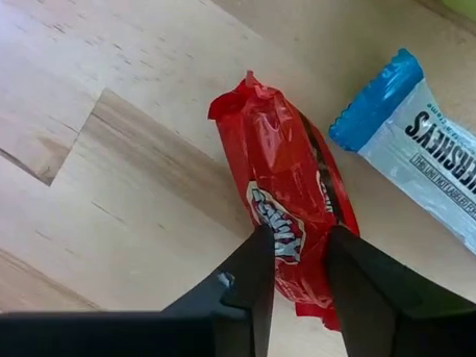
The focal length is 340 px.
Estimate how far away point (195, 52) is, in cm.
11.6
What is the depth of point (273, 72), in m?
0.116
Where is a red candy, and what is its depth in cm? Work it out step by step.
Pixel: (284, 172)
Endpoints: (251, 217), (341, 181)
Size in the image = sqrt((341 - 251)^2 + (217 - 181)^2) = 97 px
True size: about 3.0 cm
Depth = focal length * true size / size in the image = 340 * 3.0 / 97 = 10.5 cm
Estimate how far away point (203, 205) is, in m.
0.125
